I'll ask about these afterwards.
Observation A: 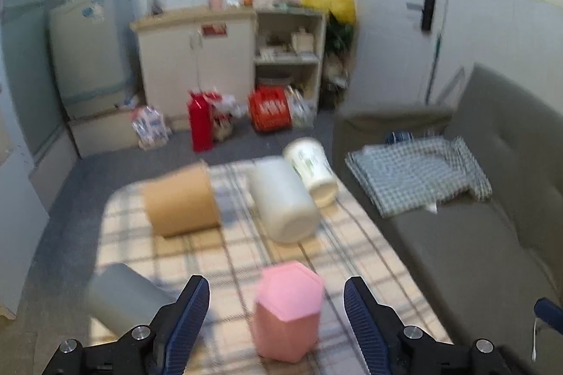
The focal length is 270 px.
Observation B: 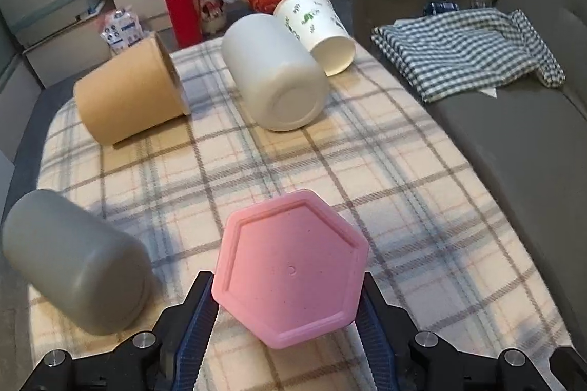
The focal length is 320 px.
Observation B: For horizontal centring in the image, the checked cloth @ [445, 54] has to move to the left.
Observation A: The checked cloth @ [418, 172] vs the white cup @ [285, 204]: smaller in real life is the white cup.
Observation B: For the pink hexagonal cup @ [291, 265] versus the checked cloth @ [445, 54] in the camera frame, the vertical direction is down.
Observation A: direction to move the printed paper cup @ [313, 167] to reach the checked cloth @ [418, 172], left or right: right
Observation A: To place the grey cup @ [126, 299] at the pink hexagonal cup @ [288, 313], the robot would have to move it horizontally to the right in the image.
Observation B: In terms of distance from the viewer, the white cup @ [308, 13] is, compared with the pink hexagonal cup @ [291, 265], farther.
